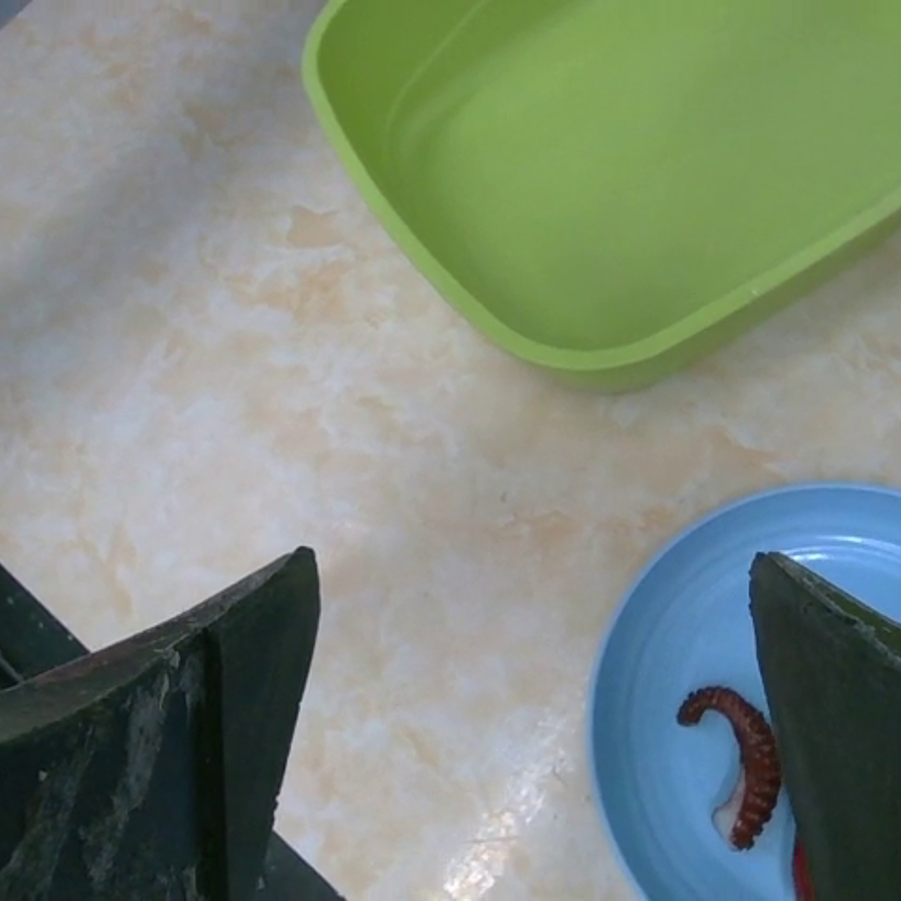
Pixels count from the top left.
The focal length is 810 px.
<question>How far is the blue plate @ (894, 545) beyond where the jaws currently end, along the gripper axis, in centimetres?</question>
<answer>11.1 centimetres.</answer>
